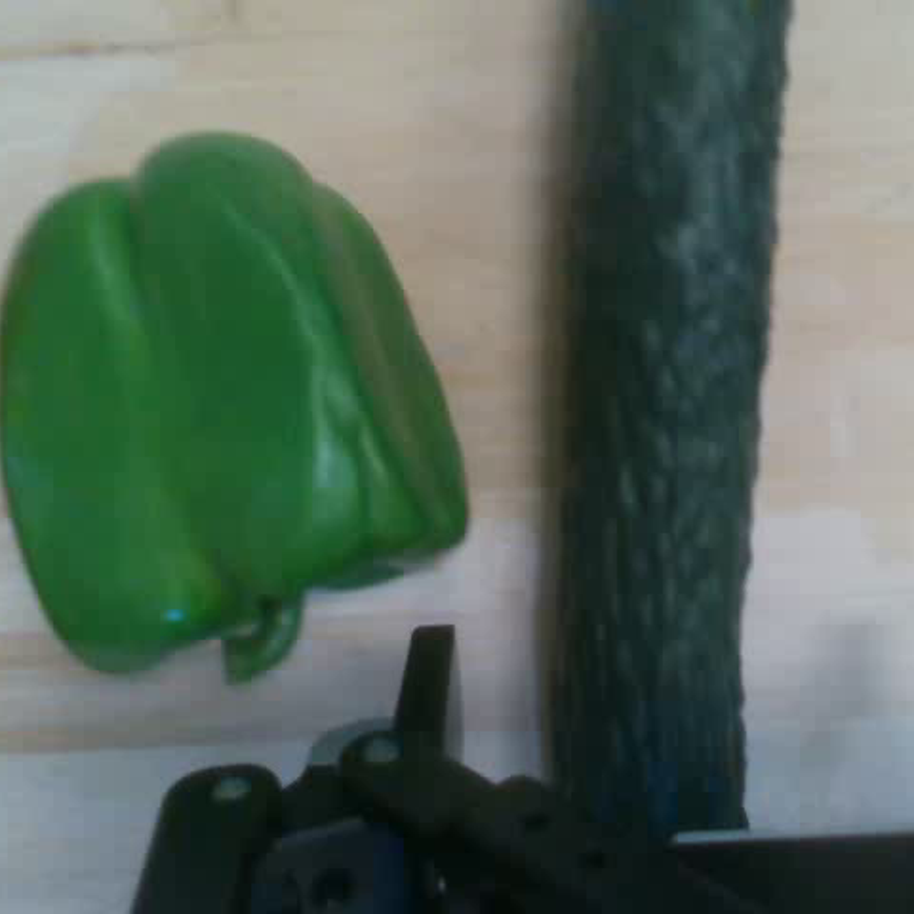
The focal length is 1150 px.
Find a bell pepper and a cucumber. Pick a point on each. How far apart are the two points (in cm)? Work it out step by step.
Bell pepper: pixel (212, 400), depth ≈ 18.9 cm
Cucumber: pixel (669, 379), depth ≈ 19.8 cm
Difference in the image plane ≈ 7.6 cm
Depth difference = 19.8 − 18.9 = 0.9 cm
Straight-line distance = √(difference in the image plane² + depth difference²) = √(7.6² + 0.9²) = 7.7 cm
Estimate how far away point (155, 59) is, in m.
0.244
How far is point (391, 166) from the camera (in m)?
0.240
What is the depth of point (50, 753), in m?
0.237
